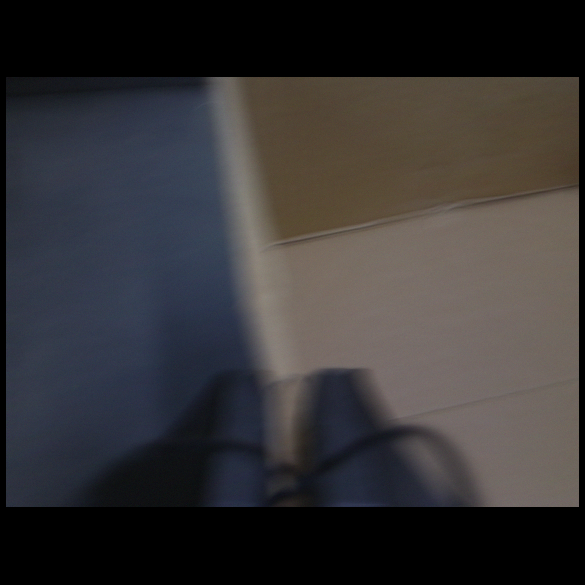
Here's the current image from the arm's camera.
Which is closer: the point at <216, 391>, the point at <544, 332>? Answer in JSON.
{"answer": "point at <216, 391>"}
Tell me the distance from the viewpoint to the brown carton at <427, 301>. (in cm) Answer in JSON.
{"answer_cm": 32.3}
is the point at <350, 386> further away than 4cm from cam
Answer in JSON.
{"answer": true}
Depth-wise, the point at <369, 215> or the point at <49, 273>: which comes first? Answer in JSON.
{"answer": "point at <369, 215>"}
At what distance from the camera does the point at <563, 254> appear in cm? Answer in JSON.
{"answer_cm": 34.3}
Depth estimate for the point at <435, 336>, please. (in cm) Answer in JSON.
{"answer_cm": 30.9}
